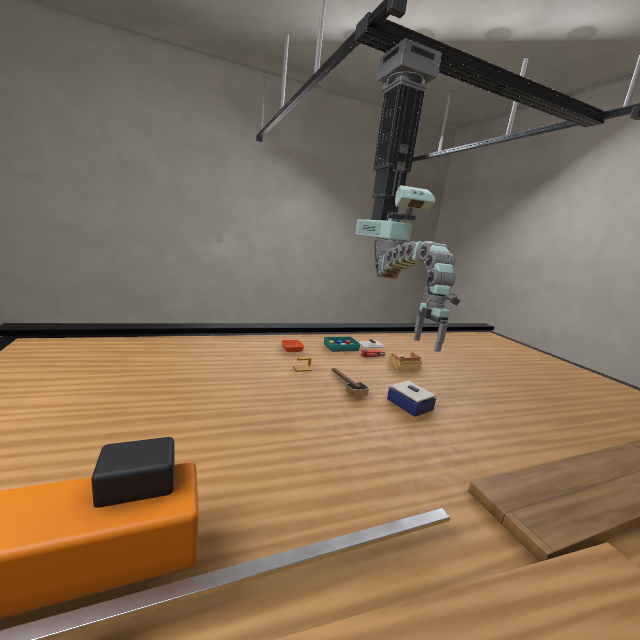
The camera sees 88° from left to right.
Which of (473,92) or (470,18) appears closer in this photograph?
(470,18)

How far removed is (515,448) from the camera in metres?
1.140

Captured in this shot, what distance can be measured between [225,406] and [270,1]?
3184 millimetres

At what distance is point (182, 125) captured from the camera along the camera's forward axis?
3.763m

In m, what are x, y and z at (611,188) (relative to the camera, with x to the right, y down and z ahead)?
(2.787, -1.257, 3.141)

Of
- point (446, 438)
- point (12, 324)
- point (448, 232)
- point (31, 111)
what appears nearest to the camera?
point (446, 438)

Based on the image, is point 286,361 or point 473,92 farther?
point 473,92

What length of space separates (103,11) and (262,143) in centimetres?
179.2

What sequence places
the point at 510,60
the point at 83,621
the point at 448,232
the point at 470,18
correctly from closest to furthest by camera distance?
the point at 83,621 < the point at 470,18 < the point at 510,60 < the point at 448,232

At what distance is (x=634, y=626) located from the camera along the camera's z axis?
589 millimetres

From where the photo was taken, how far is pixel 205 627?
54.3 cm

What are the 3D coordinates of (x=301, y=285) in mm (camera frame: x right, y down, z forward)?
(-274, -511, 4865)

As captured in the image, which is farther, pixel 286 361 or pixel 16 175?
pixel 16 175

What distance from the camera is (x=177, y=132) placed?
3765 mm

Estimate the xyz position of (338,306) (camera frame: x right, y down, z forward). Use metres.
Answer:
(0.293, -0.214, 5.198)

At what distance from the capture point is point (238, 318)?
15.285ft

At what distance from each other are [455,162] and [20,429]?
5.624 metres

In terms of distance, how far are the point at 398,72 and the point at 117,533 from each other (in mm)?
2058

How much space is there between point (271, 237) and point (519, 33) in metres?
3.158

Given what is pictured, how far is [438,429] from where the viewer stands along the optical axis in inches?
47.25

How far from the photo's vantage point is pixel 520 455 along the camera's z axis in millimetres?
1104

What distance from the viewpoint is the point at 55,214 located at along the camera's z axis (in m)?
3.575

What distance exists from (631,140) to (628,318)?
5.336 ft
